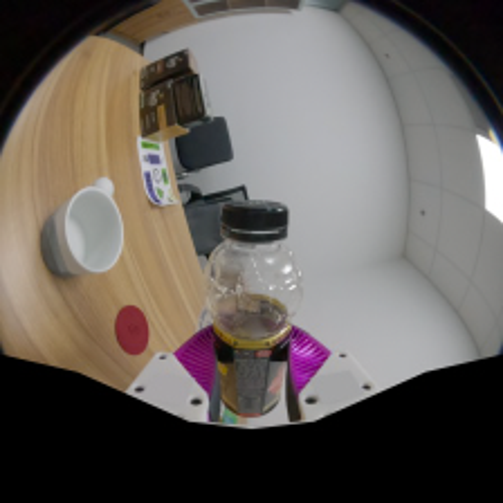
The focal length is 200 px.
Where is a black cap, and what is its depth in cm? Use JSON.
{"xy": [254, 221], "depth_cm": 9.1}
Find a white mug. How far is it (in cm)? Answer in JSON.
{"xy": [90, 225], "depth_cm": 18.1}
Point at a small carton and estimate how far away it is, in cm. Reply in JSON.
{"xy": [156, 174], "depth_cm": 43.3}
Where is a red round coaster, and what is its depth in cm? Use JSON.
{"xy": [135, 328], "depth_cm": 28.3}
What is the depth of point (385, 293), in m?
1.446
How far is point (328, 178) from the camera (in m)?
1.527
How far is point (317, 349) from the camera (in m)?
0.100
